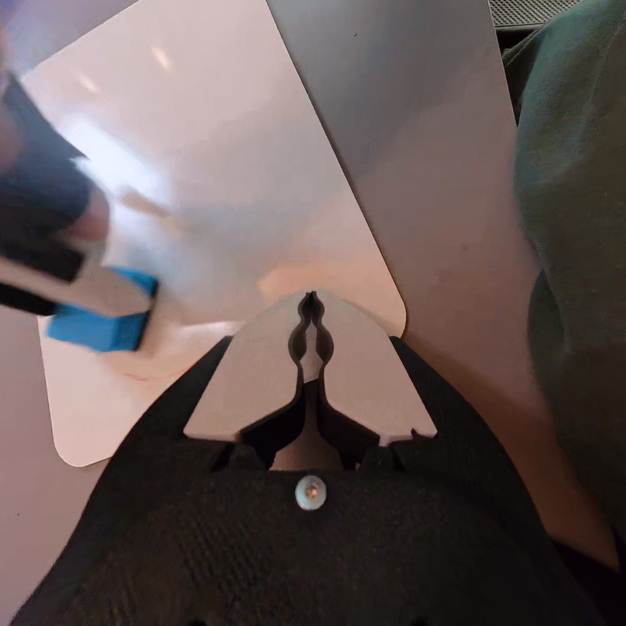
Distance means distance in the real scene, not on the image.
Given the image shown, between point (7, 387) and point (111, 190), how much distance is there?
15.7cm

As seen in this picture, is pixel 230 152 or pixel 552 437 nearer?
pixel 552 437

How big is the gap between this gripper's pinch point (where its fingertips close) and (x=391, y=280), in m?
0.044

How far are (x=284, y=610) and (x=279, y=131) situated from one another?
20.7 centimetres

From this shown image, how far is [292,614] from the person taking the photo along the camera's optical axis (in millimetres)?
37

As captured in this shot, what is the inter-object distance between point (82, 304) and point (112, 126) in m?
0.167

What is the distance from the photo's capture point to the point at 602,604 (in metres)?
0.097

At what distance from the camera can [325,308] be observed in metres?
0.112

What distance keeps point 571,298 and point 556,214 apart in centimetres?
3.8

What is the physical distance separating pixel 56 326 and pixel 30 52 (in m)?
0.267

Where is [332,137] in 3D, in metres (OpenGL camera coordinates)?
(0.012, 0.108, -0.162)

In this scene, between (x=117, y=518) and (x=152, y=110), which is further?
(x=152, y=110)

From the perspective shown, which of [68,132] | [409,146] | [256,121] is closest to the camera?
[409,146]

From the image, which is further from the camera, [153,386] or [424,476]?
[153,386]

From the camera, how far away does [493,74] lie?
0.484 ft

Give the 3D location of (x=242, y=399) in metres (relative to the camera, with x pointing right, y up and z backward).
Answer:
(-0.019, -0.024, -0.072)

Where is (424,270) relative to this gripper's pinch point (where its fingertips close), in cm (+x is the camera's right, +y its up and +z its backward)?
(6.0, 1.4, 0.4)

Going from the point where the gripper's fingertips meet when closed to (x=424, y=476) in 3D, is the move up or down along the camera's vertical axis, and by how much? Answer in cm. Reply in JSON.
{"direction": "down", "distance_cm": 4.4}

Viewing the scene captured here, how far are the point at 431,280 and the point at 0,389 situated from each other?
0.968 feet

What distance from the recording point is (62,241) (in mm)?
95

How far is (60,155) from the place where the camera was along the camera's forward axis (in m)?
0.090

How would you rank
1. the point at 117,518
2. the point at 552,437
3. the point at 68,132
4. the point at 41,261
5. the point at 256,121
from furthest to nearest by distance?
the point at 68,132
the point at 256,121
the point at 552,437
the point at 41,261
the point at 117,518

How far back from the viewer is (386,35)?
6.45 inches

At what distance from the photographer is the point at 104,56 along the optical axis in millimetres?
209

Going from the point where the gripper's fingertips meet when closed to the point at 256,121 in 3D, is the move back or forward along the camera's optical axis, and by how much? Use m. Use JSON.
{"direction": "forward", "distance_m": 0.029}

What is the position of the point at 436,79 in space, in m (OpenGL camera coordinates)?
(0.072, 0.136, -0.154)

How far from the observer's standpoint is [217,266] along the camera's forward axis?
0.164 meters
